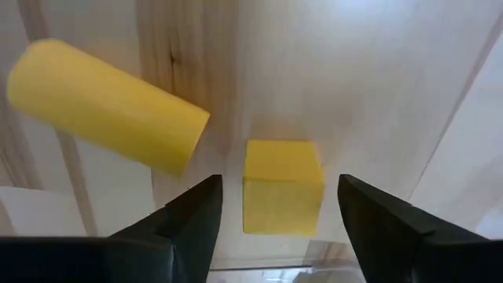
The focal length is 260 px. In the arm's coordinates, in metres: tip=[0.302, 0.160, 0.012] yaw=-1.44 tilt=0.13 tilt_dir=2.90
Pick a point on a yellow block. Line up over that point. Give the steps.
Yellow block: pixel (68, 90)
Going straight down, the gripper lands at: (278, 186)
Offset right in the picture ~ -0.071 m
Offset up in the picture ~ 0.043 m
Picture right, in the arm's axes = (cos(yaw), sin(yaw)) = (cos(-1.44), sin(-1.44)) = (0.130, -0.991)
Picture up, in the arm's axes = (-sin(yaw), cos(yaw)) = (0.991, 0.130)
Move = offset right * picture right + offset up * picture up = -0.071 * (0.130, -0.991) + 0.043 * (0.991, 0.130) = (0.033, 0.076) m
New position = tip + move = (0.302, 0.160) + (0.033, 0.076) = (0.335, 0.236) m
Distance to move = sqrt(0.033**2 + 0.076**2) = 0.083 m
Lined up before moving (within 0.02 m)? 0.083 >= 0.02, so no
